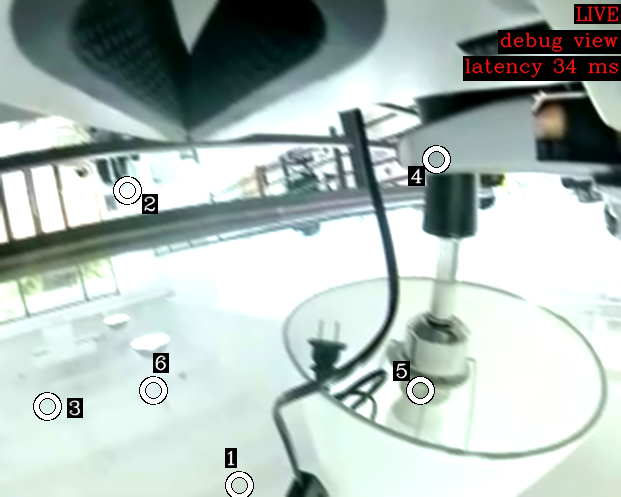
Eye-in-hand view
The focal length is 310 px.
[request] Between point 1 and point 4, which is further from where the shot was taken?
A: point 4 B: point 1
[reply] B: point 1
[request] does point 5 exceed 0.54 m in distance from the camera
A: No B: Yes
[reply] A: No
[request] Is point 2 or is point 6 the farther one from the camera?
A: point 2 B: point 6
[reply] A: point 2
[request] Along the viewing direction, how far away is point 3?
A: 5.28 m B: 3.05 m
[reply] B: 3.05 m
